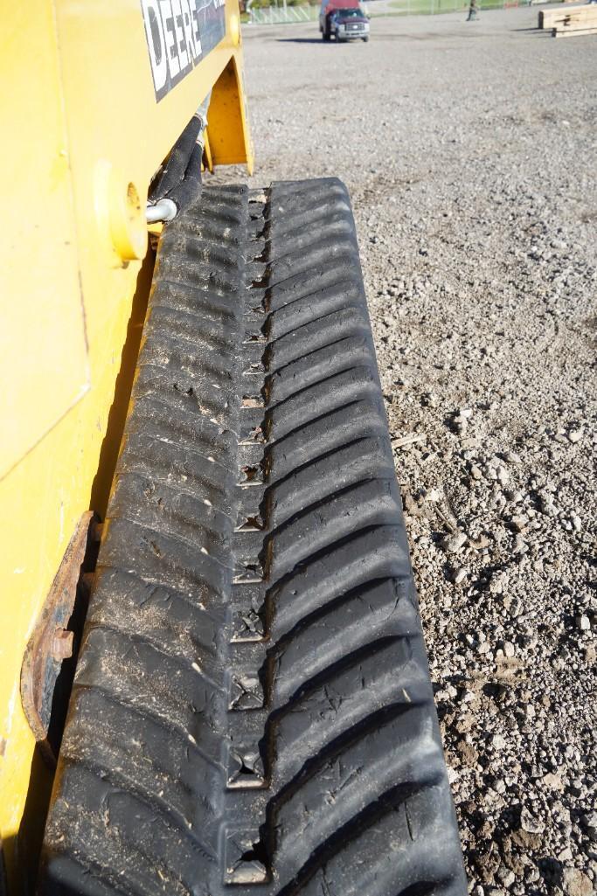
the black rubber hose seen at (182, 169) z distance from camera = 2.45m
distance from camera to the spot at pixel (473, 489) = 3.21m
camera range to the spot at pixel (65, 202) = 1.68m
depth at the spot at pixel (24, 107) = 1.61m
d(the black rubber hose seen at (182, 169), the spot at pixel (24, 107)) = 0.86m
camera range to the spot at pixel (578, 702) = 2.59m
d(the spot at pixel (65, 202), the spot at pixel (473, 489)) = 1.79m
